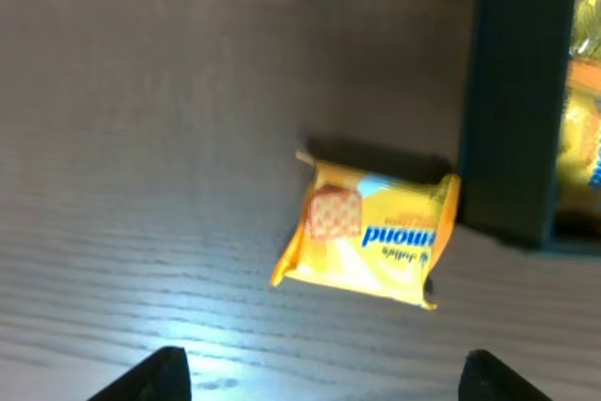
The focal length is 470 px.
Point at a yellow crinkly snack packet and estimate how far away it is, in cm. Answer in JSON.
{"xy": [368, 243], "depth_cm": 19.9}
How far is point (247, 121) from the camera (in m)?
0.219
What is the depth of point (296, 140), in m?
0.220
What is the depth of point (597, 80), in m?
0.182
